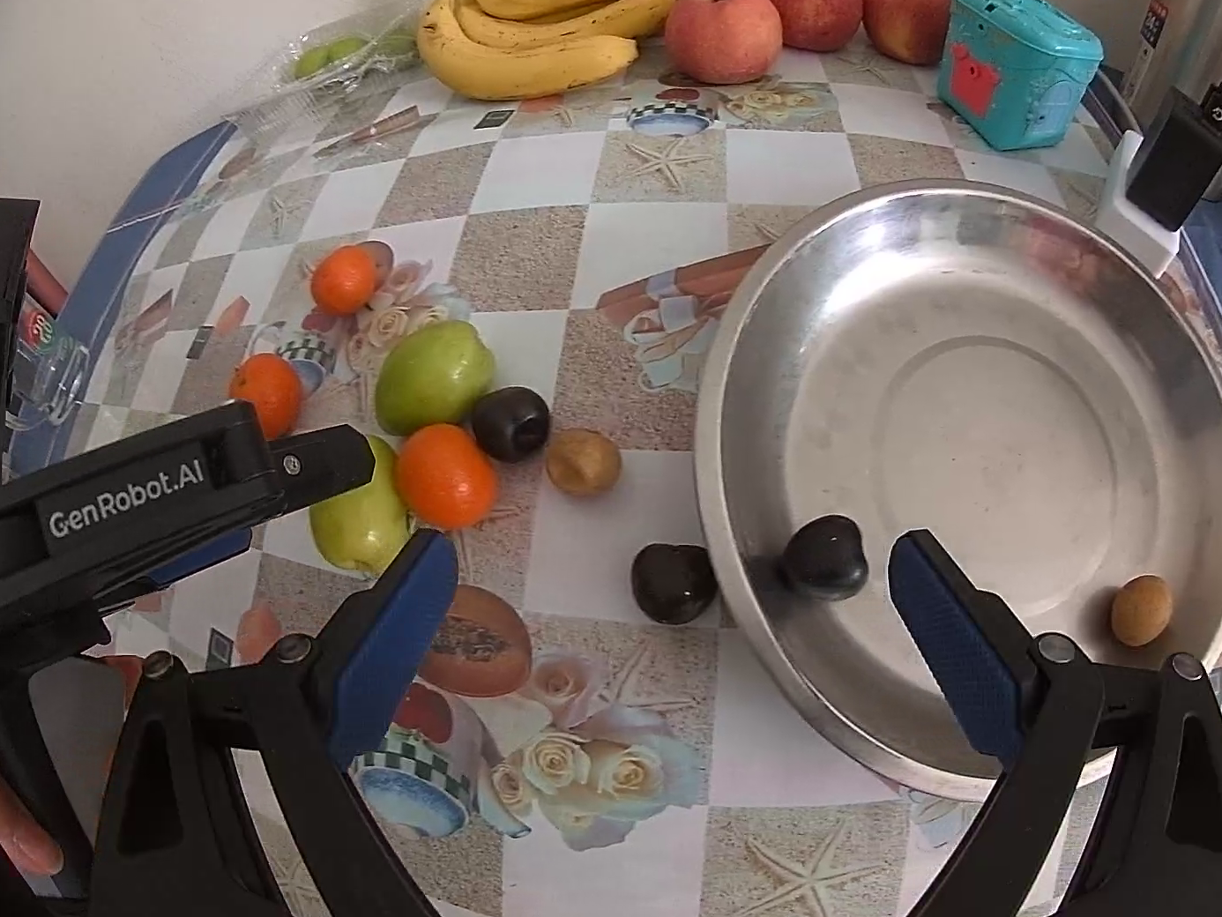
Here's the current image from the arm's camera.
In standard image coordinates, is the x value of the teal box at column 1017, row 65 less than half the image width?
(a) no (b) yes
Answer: (a) no
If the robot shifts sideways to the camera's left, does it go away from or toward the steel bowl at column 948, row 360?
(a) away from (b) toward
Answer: (a) away from
